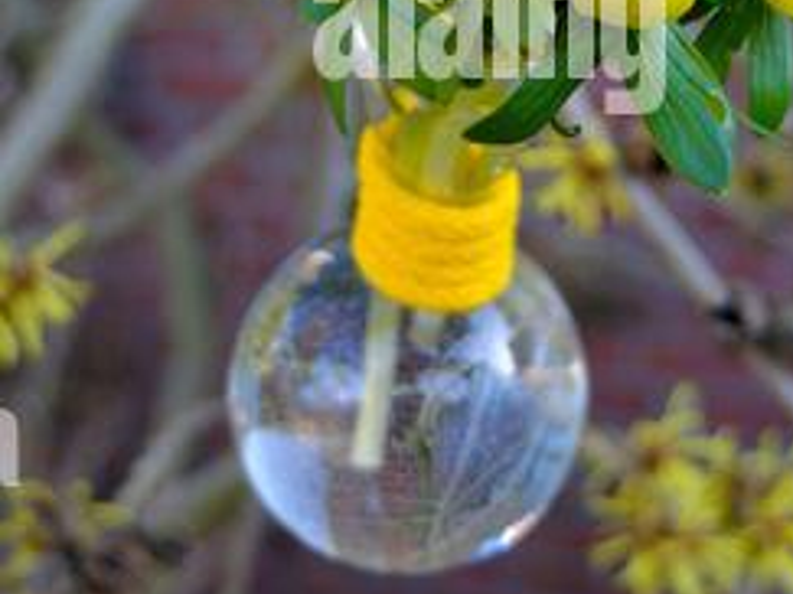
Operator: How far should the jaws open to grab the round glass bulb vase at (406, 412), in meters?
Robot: It measures about 0.065 meters.
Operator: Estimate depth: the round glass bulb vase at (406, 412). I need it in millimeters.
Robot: It's about 473 millimeters away.
